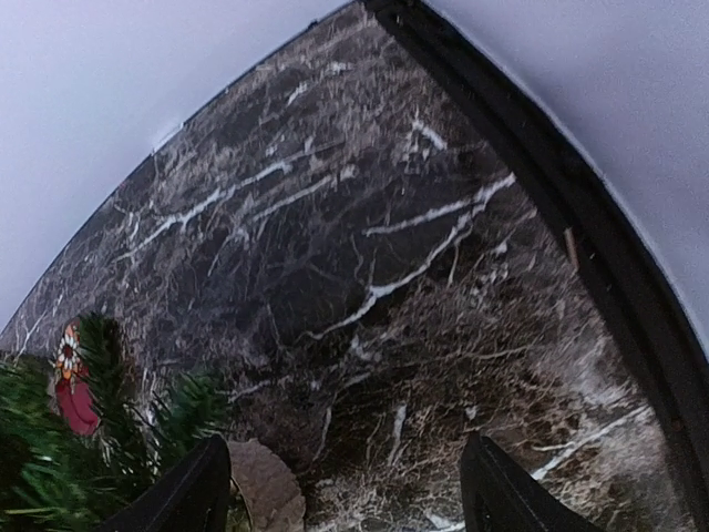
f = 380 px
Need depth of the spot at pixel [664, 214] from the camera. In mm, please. 187 mm.
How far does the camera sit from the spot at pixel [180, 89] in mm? 420 mm.
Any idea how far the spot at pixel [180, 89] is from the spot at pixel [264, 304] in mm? 320 mm.
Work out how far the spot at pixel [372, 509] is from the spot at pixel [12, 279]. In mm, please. 758 mm.
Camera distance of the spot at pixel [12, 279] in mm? 547 mm.
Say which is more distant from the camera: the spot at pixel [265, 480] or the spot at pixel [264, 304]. The spot at pixel [264, 304].
